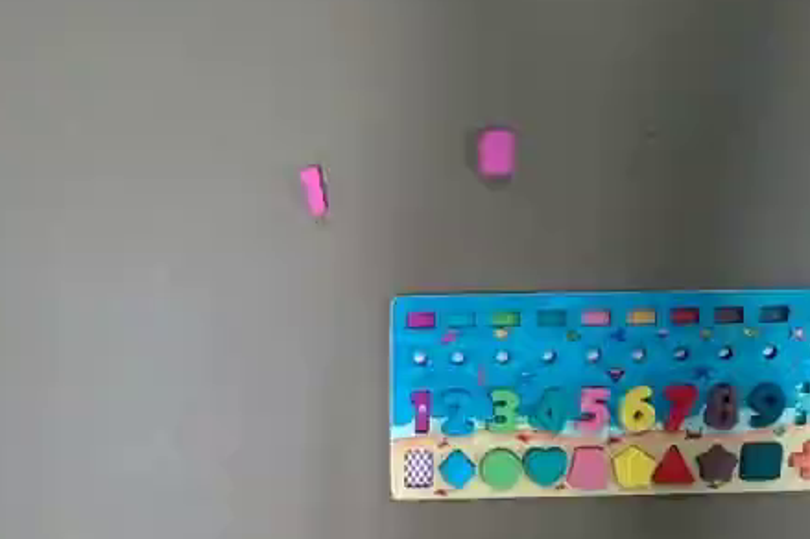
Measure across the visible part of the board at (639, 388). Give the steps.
True size ≈ 17.9 cm
Edges: (638, 293), (642, 494)
Apparent size = √((642 - 638)² + (494 - 293)²) = 201 px
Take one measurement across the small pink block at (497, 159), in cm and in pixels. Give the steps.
True size ≈ 3.9 cm
Edges: (497, 128), (497, 178)
Apparent size = 178 - 128 = 50 px
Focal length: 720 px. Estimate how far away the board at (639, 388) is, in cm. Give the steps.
Depth = focal length × true size / apparent size = 720 × 17.9 / 201 = 64.1 cm
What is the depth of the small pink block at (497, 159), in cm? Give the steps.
Depth = focal length × true size / apparent size = 720 × 3.9 / 50 = 56.2 cm
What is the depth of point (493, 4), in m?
0.566
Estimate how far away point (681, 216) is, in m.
0.597
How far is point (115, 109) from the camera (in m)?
0.580
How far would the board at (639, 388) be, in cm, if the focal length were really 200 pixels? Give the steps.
Depth = focal length × true size / apparent size = 200 × 17.9 / 201 = 17.8 cm
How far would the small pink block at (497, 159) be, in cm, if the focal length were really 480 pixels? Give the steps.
Depth = focal length × true size / apparent size = 480 × 3.9 / 50 = 37.4 cm
